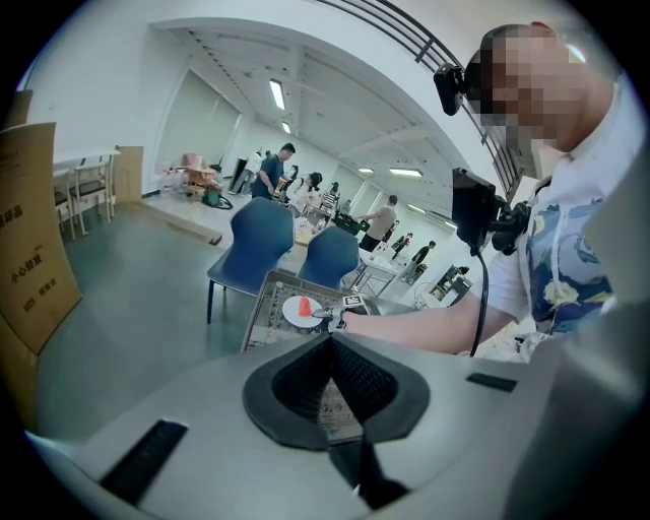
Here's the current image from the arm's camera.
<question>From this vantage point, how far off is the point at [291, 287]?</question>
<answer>68.9 cm</answer>
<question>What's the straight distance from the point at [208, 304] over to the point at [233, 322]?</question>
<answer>27.4 cm</answer>
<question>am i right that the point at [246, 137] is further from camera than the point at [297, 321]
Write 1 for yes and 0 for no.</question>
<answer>1</answer>
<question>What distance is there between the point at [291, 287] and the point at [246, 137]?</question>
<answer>682.6 cm</answer>
